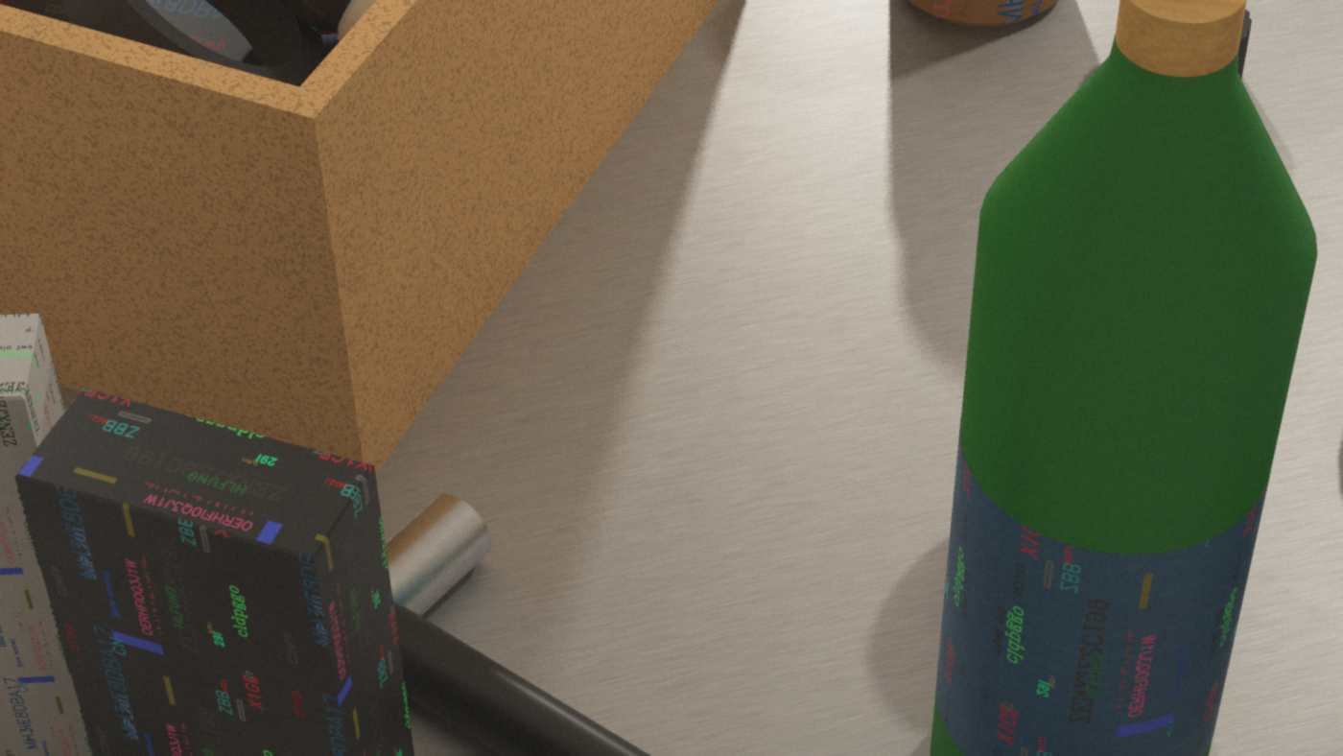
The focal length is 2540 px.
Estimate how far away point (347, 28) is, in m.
0.91
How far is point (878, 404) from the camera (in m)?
0.95
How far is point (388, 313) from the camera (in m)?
0.90
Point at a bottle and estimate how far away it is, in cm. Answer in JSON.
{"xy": [1120, 404], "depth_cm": 65.0}
